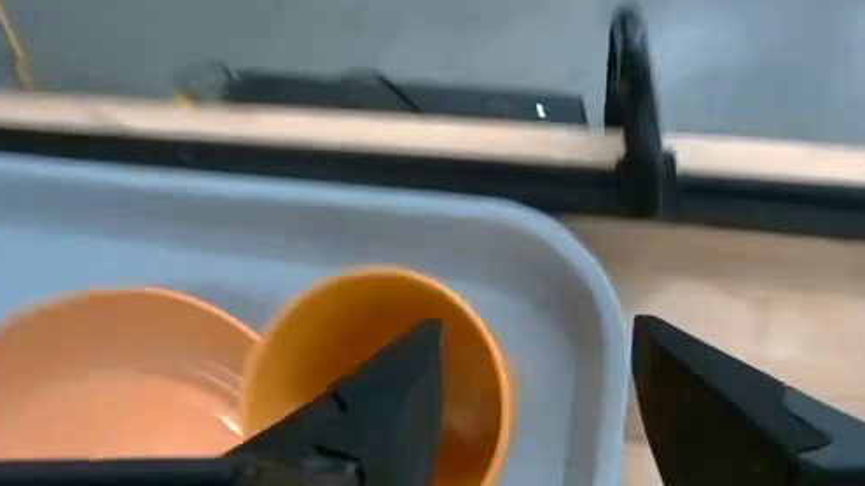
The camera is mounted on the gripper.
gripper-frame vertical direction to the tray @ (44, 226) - down
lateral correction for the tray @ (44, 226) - left
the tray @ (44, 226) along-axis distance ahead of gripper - 19.8 cm
